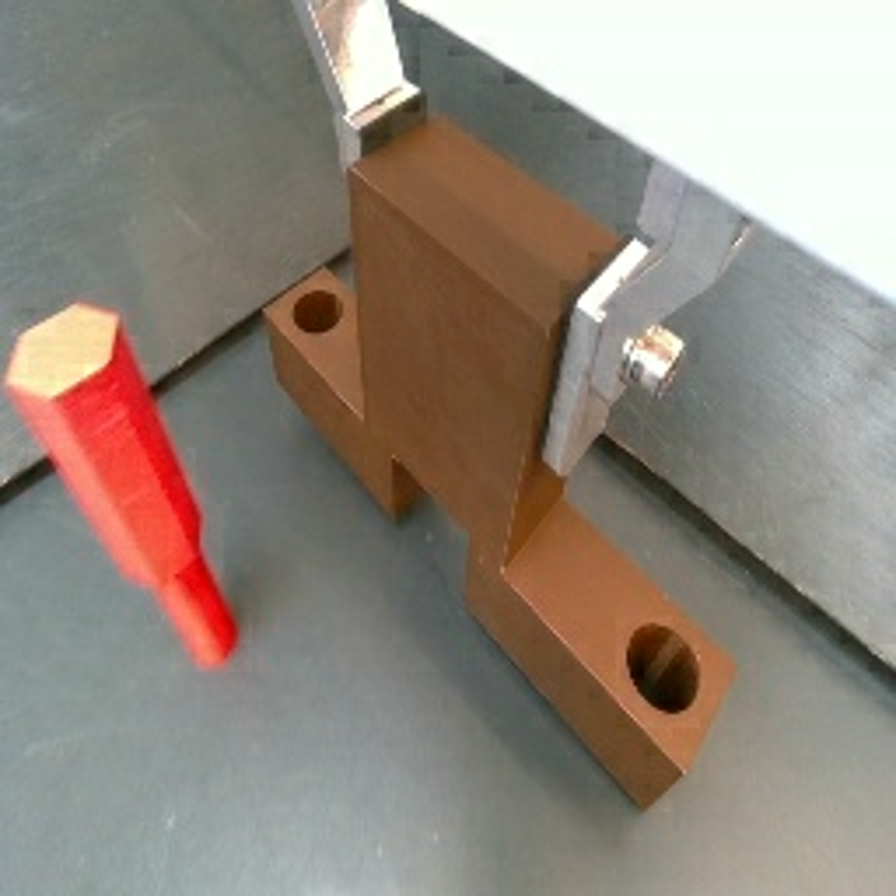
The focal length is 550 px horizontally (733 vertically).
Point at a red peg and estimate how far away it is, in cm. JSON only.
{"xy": [75, 379], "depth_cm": 10.9}
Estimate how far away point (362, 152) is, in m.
0.142
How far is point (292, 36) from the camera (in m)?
0.274
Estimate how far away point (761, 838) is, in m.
0.158
